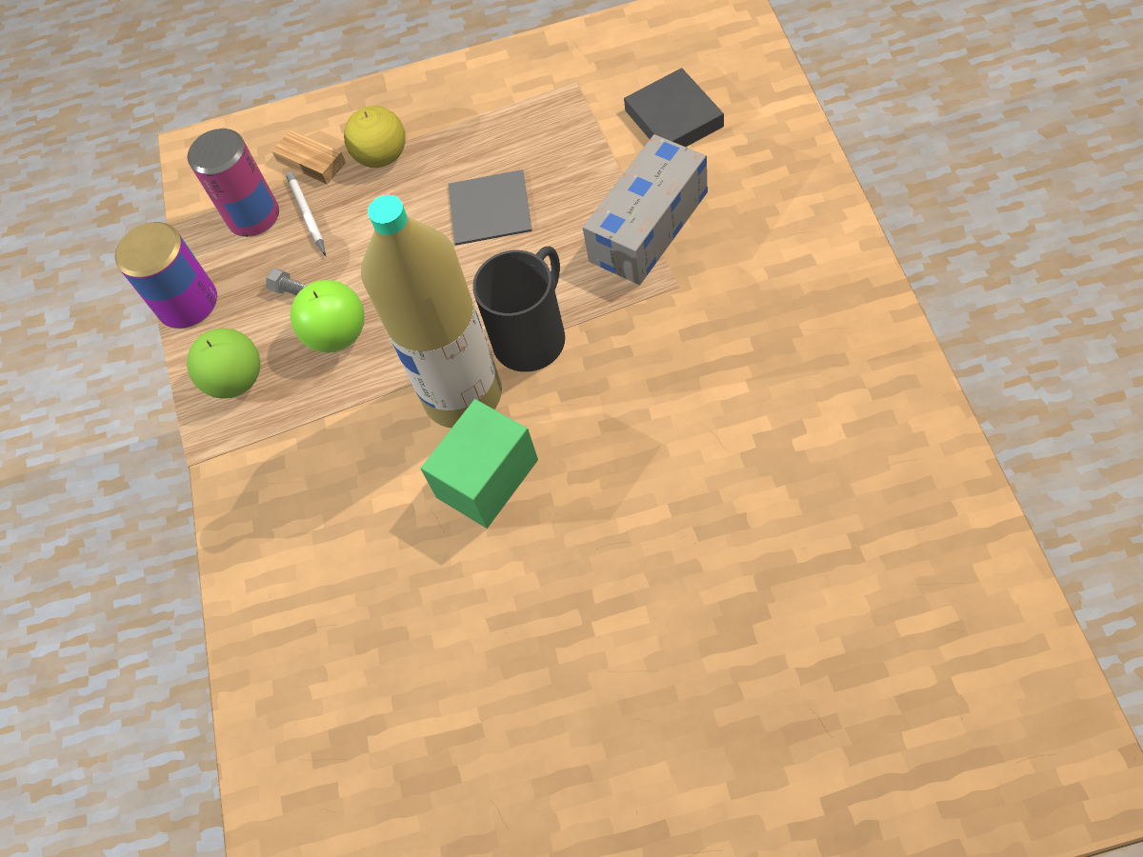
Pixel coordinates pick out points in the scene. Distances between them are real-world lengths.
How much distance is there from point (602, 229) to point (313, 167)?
39.3cm

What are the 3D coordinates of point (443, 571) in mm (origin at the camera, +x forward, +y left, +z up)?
(1134, 128, -143)

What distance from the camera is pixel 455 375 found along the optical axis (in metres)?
1.119

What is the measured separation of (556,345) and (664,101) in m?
0.357

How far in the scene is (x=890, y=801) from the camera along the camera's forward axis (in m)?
0.982

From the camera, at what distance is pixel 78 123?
2.685 meters

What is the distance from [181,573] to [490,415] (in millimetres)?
1189

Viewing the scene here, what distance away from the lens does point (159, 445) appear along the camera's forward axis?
7.324ft

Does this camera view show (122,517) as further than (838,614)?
Yes

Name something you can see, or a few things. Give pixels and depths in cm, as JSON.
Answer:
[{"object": "can", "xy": [166, 274], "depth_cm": 123.2}, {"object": "block", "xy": [309, 156], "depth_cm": 139.2}]

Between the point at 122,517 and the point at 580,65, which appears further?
the point at 122,517

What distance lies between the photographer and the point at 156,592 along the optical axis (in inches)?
81.97

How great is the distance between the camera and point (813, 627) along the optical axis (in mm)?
1062

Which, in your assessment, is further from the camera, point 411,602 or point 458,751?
point 411,602

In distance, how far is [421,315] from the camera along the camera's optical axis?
3.354ft

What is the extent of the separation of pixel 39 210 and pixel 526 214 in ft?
5.595

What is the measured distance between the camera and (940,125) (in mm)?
2368

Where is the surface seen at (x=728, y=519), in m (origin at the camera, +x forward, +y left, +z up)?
(1.123, -0.155, -0.090)
